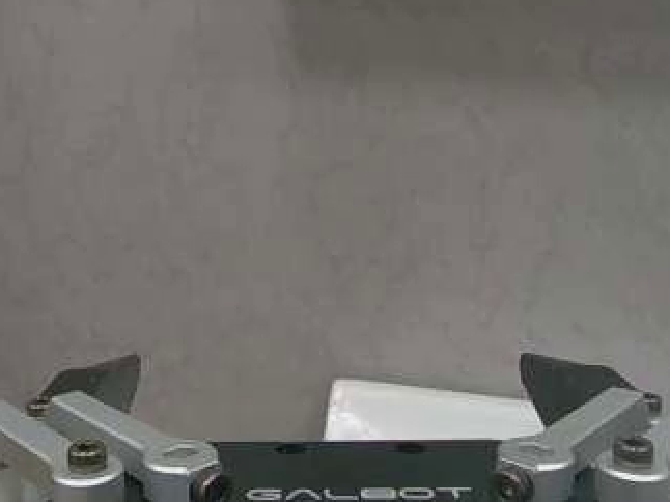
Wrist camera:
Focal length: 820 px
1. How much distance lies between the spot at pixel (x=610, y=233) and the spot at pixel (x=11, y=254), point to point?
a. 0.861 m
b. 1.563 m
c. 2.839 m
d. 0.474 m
d.
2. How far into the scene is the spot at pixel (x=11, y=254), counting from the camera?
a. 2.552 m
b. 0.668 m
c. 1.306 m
b.
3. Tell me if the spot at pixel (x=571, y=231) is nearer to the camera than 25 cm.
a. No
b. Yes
a.
